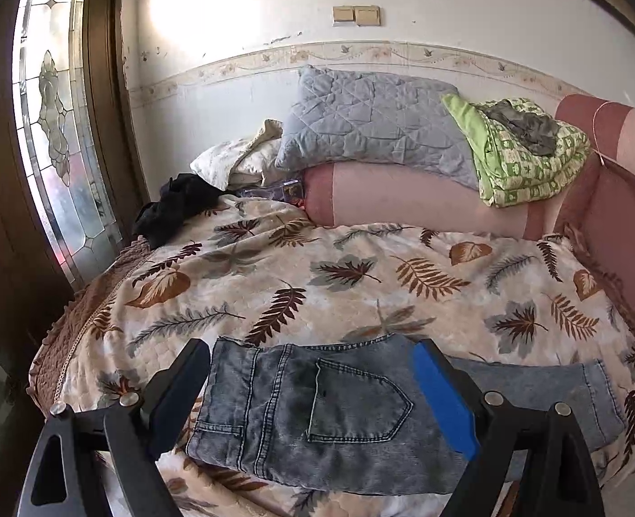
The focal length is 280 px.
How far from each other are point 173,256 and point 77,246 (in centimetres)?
60.2

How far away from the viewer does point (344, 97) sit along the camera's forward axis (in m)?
0.740

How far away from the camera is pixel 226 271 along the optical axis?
594 mm

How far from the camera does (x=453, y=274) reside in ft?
1.809

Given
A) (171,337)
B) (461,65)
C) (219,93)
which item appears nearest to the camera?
(171,337)

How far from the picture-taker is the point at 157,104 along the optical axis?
38.99 inches

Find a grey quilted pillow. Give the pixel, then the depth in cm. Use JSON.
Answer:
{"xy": [368, 120], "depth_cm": 69.7}

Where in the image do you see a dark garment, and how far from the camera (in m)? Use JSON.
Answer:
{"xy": [175, 208], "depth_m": 0.763}

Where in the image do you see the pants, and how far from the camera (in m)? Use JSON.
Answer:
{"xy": [333, 411], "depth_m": 0.284}

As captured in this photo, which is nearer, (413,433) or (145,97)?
(413,433)

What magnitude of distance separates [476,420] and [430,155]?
738 mm

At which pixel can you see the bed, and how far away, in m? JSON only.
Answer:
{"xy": [354, 280], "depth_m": 0.564}

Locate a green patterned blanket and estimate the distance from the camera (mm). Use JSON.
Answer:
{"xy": [531, 160], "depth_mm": 536}

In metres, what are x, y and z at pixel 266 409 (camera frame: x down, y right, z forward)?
(0.174, -0.058, 0.281)

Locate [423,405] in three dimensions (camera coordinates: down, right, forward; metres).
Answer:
(0.188, 0.138, 0.301)

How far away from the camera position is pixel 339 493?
0.760 feet

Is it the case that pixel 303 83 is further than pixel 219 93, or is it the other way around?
pixel 219 93

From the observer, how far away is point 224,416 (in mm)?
277

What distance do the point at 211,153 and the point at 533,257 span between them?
40.79 inches

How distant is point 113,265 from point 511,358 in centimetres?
94.6

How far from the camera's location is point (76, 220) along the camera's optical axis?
785 mm

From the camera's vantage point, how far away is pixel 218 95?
3.101 feet
